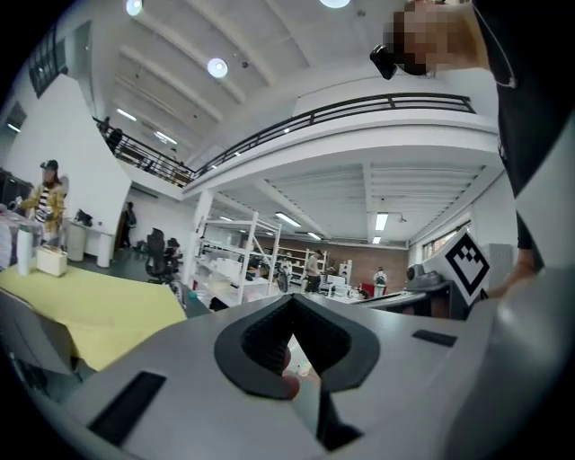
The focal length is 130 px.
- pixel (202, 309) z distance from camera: 1895 mm.
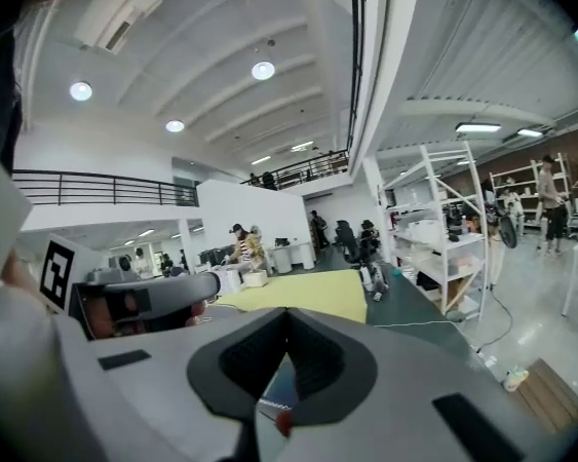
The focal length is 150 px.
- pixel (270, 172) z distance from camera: 6566 mm.
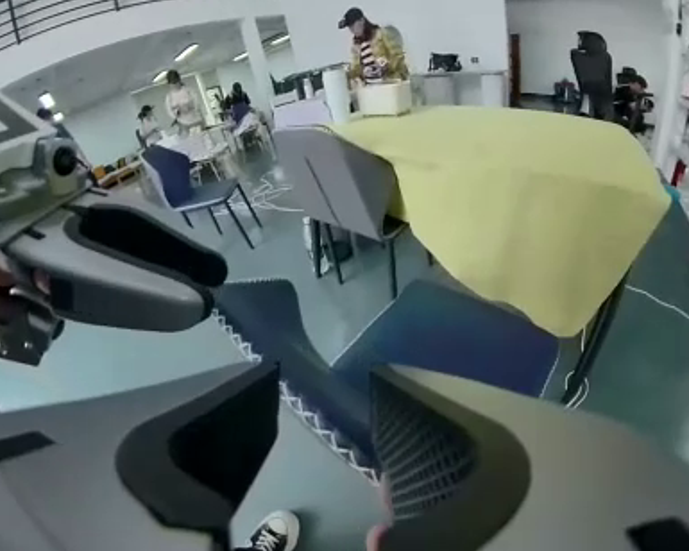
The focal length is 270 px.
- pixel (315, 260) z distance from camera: 1401 mm.
